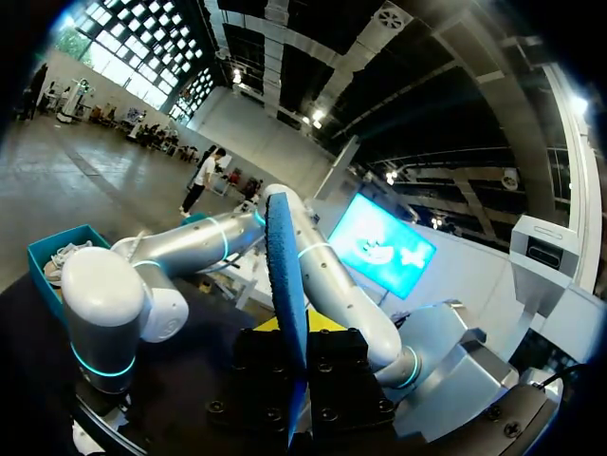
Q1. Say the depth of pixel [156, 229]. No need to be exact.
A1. approximately 2.5 metres

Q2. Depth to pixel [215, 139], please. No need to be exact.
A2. approximately 7.2 metres

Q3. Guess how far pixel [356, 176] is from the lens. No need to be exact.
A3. approximately 7.3 metres

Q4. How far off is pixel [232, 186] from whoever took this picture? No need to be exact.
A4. approximately 7.1 metres

